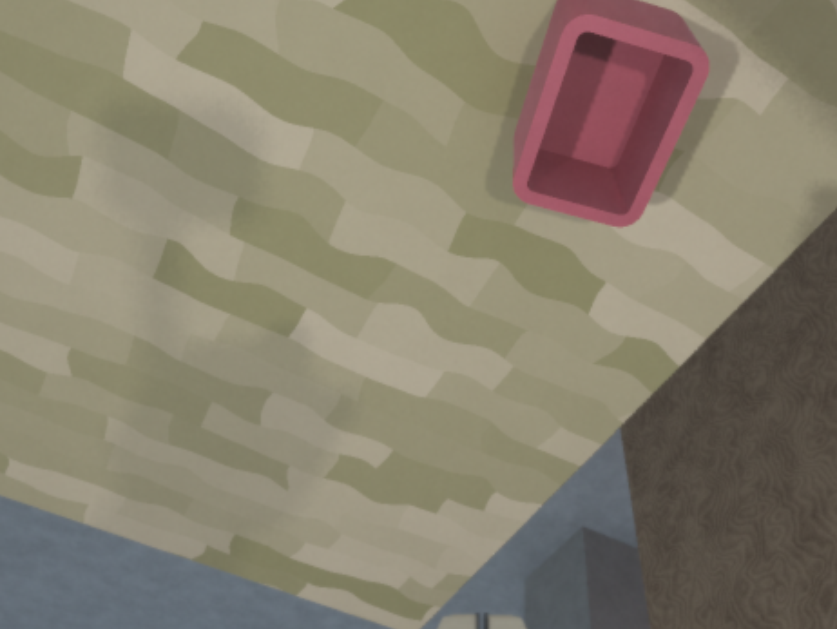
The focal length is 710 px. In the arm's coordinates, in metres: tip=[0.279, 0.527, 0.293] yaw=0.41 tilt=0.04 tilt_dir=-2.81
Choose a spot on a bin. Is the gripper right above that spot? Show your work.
Bin: pixel (606, 106)
Where the gripper would land: (510, 15)
Offset right in the picture ≈ 0.055 m
Offset up in the picture ≈ -0.048 m
Picture right, in the arm's axes = (cos(yaw), sin(yaw)) = (cos(0.41), sin(0.41)) = (0.917, 0.399)
Picture up, in the arm's axes = (-sin(yaw), cos(yaw)) = (-0.399, 0.917)
Move = offset right × picture right + offset up × picture up = 0.055 × (0.917, 0.399) + (-0.048) × (-0.399, 0.917) = (0.070, -0.022) m
Target = tip + move = (0.279, 0.527) + (0.070, -0.022) = (0.349, 0.505) m
Distance to move = √(0.070² + (-0.022)²) = 0.073 m
Lined up (within 0.02 m)? 0.073 ≥ 0.02, so no
